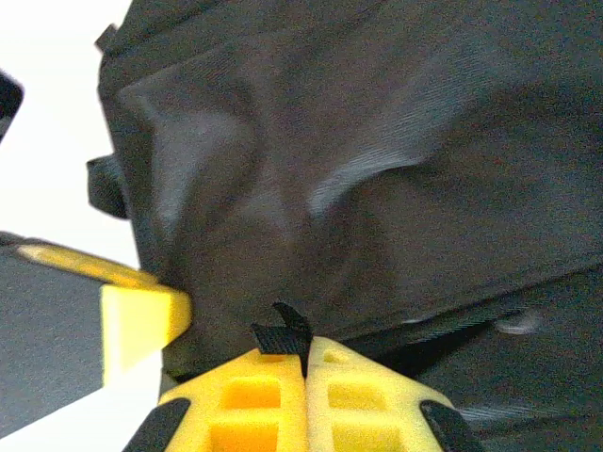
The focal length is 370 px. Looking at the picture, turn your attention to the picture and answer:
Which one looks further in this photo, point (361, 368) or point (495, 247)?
point (495, 247)

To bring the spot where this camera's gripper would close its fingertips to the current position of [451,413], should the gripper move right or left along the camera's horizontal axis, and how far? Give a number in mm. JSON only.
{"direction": "right", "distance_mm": 23}

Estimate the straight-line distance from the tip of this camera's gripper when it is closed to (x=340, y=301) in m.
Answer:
0.051

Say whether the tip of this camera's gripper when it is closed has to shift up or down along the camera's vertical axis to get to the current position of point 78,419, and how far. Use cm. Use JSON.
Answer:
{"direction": "down", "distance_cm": 11.0}

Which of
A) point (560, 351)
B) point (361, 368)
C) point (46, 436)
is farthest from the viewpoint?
point (46, 436)

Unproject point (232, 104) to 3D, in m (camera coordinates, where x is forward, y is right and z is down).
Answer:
(0.163, -0.029, -0.053)

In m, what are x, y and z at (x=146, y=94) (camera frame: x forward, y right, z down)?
(0.175, -0.073, -0.062)

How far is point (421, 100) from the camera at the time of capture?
0.407 ft

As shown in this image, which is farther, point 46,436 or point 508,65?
point 46,436

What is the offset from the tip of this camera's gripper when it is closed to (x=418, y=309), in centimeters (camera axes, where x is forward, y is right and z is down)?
(3.2, 3.9, -0.5)

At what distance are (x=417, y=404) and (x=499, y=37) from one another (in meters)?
0.119

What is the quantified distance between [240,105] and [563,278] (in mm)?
137

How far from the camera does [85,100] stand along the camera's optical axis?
1.020 ft

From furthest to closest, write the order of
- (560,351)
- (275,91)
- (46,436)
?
(46,436) → (275,91) → (560,351)

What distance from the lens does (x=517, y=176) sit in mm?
127

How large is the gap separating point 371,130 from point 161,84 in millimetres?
104

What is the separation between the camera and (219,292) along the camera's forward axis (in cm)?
15.9

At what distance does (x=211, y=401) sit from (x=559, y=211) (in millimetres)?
124

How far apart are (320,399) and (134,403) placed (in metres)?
0.245

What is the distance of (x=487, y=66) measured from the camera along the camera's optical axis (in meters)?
0.120

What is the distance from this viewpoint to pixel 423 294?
0.415ft

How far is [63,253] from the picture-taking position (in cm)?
14.4

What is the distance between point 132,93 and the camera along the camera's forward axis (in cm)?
18.1

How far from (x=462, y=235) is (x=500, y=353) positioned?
40 millimetres

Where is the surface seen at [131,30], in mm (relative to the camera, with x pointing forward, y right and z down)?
(200, -91, -106)

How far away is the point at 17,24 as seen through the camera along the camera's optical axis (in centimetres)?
35.3
